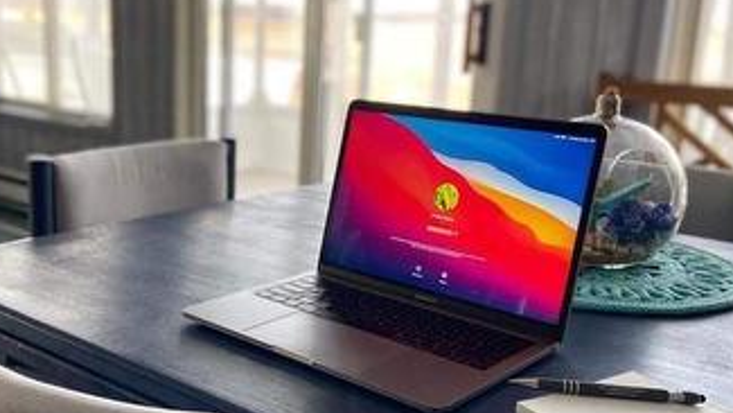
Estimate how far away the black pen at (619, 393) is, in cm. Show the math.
Opposite edges: (508, 381), (705, 399)
Actual size across the view ≈ 18.7 cm
Apparent size = sqrt((705 - 508)^2 + (399 - 381)^2) = 198 px
Focal length ≈ 870 px
Depth = focal length * actual size / apparent size = 870 * 18.7 / 198 = 82.2 cm
